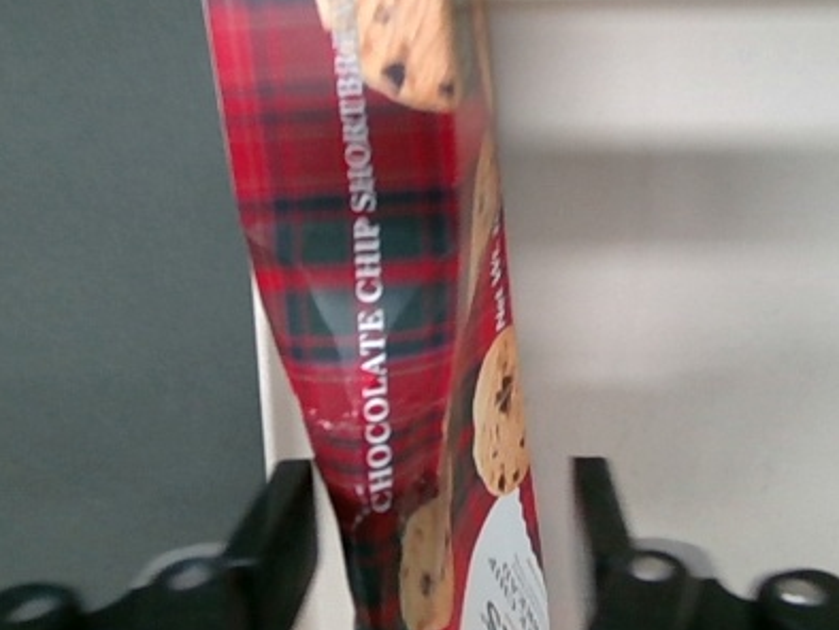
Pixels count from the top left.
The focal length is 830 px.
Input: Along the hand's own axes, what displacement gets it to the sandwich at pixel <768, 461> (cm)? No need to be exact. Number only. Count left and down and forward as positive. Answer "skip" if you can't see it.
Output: skip
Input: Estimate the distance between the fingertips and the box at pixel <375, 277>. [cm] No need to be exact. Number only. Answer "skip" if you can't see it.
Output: 6
